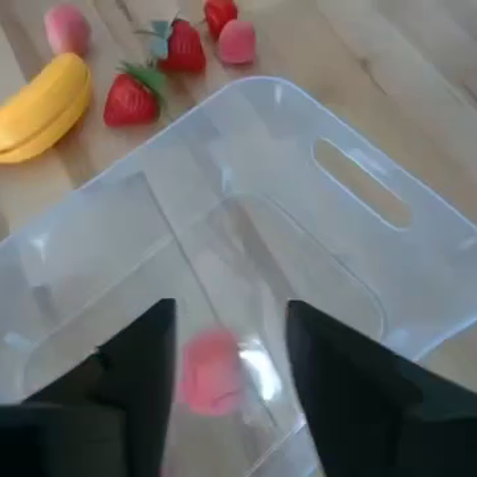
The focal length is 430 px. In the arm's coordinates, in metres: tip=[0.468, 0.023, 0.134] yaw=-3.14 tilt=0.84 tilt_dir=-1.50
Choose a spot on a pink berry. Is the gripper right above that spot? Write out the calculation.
Pink berry: at (210, 371)
Where the gripper would land: (233, 393)
Gap right in the image ~ -0.011 m
Gap up in the image ~ 0.011 m
Image right, in the arm's axes = (cos(yaw), sin(yaw)) = (cos(-3.14), sin(-3.14)) = (-1.000, -0.002)
Image up, in the arm's axes = (-sin(yaw), cos(yaw)) = (0.002, -1.000)
Move = gap right * image right + gap up * image up = -0.011 * (-1.000, -0.002) + 0.011 * (0.002, -1.000) = (0.011, -0.011) m
Target = tip + move = (0.468, 0.023) + (0.011, -0.011) = (0.479, 0.012) m
Length of the move = sqrt(0.011**2 + (-0.011)**2) = 0.016 m
Lined up (within 0.02 m)? 0.016 < 0.02, so yes
